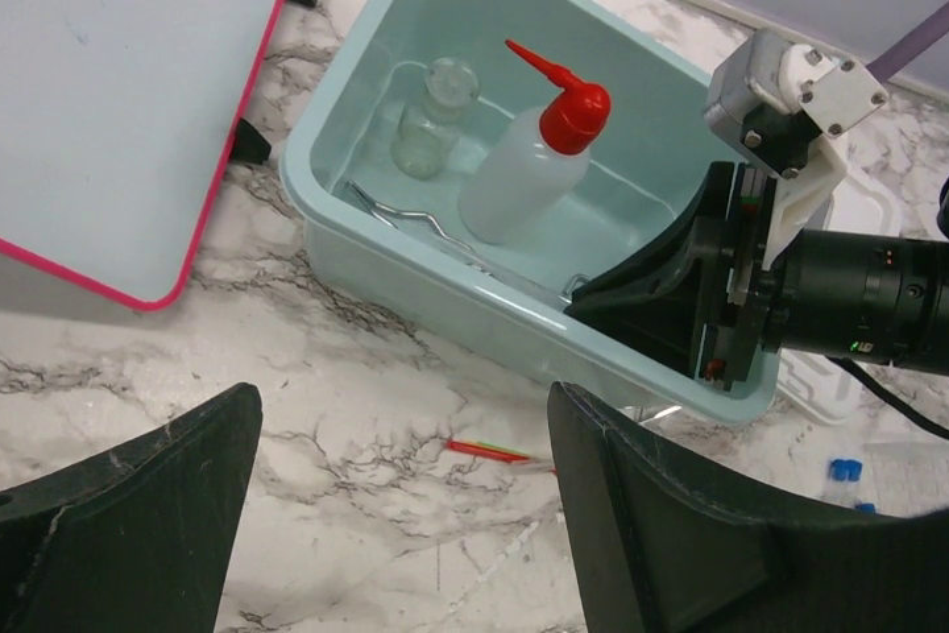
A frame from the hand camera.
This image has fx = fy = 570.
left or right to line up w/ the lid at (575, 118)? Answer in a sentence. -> With respect to the fingers, the lid at (575, 118) is located on the right.
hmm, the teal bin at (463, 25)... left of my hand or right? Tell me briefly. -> The teal bin at (463, 25) lies to the gripper's right.
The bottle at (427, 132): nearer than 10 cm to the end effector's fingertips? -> No
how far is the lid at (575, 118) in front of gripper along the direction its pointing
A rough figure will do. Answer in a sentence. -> In the pointing direction, the distance still to close between the jaws and the lid at (575, 118) is 21 cm.
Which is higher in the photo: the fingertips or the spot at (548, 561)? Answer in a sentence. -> The fingertips are higher in the photo.
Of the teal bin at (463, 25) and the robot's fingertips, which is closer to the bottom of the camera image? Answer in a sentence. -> The robot's fingertips are nearer the bottom of the camera image than the teal bin at (463, 25).
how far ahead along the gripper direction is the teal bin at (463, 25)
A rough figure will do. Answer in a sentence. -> Projected onto the approach axis, the distance from the fingertips to the teal bin at (463, 25) comes to 31 cm.
